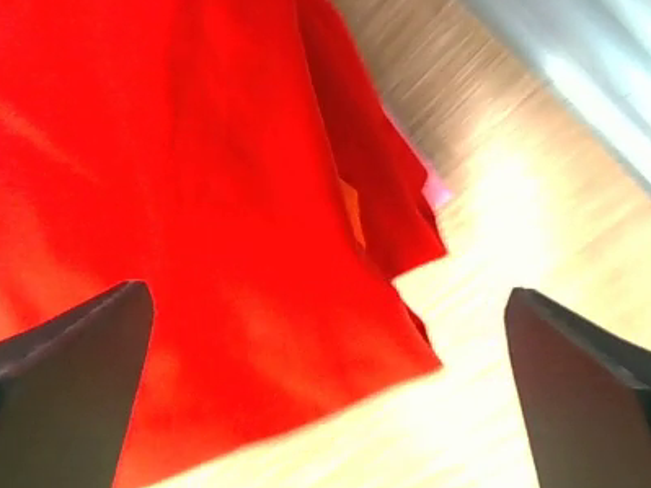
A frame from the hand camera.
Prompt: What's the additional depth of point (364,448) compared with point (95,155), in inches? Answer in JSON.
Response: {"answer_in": 6.0}

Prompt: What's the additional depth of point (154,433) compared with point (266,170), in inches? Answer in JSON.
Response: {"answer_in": 1.4}

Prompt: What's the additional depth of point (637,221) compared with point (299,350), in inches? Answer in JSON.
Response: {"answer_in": 1.8}

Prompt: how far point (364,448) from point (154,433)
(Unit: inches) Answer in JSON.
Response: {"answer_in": 6.3}

